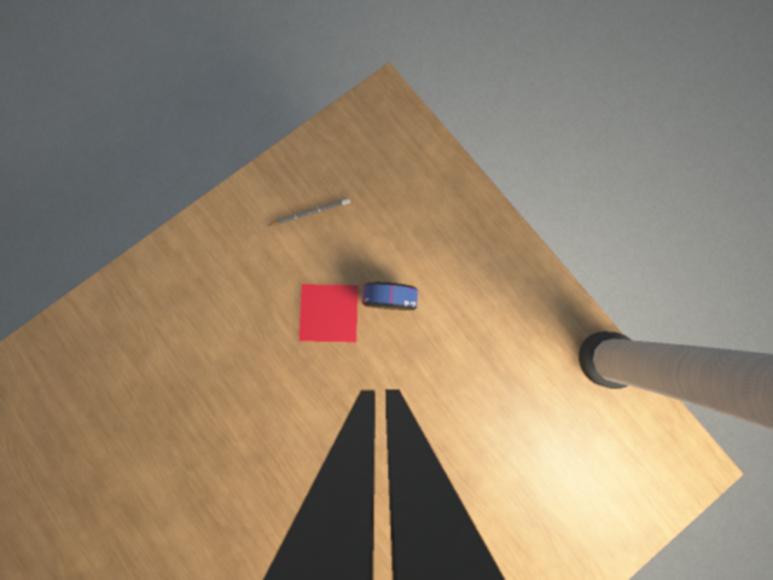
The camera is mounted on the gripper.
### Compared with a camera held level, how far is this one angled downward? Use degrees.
84

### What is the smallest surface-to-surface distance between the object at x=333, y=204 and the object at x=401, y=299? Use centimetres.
15.0

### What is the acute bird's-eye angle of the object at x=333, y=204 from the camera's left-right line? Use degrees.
18

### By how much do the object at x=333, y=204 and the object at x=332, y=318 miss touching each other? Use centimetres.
11.0

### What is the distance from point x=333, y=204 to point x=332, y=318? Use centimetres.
19.3

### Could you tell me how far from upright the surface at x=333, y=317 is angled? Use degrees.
90

